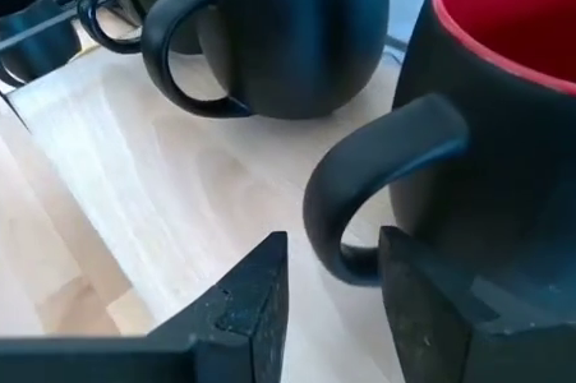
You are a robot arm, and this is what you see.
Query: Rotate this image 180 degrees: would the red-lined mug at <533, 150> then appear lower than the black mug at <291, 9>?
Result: no
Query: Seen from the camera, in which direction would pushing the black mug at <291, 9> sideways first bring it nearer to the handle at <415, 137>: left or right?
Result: right
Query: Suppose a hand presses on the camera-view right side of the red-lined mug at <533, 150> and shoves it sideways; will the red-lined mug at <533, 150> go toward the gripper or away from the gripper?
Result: toward the gripper
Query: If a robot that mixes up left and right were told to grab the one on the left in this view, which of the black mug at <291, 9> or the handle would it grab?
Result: the handle
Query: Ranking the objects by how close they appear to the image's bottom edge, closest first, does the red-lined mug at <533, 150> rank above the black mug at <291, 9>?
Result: yes
